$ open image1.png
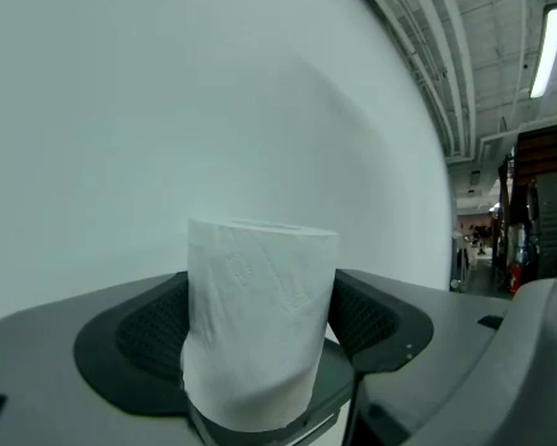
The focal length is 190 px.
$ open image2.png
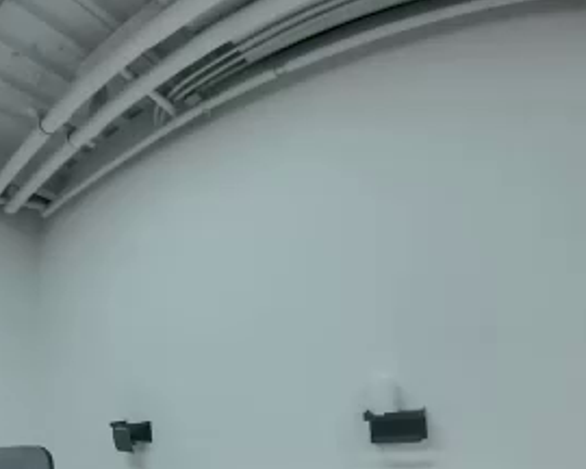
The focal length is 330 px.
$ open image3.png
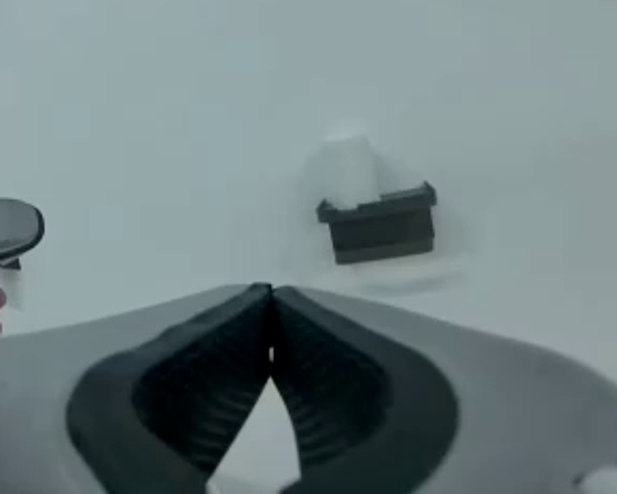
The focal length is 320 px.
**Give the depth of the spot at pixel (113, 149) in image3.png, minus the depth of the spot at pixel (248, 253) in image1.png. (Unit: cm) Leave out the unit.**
54.1

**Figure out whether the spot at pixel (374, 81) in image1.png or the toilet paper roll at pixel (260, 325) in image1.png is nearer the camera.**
toilet paper roll at pixel (260, 325) in image1.png

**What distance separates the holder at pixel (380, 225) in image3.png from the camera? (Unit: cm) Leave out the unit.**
49.8

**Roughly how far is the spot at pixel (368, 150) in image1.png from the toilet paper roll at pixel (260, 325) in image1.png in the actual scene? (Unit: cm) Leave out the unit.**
39.8

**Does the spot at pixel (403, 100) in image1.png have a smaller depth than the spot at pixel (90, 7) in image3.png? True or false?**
False.

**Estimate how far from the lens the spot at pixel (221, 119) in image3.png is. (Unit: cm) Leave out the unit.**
54.3

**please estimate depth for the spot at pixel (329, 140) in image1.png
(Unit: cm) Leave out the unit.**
26.9

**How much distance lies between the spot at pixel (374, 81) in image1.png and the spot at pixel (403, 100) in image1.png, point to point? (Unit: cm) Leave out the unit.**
42.9

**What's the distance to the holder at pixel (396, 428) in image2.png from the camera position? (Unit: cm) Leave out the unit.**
81.5

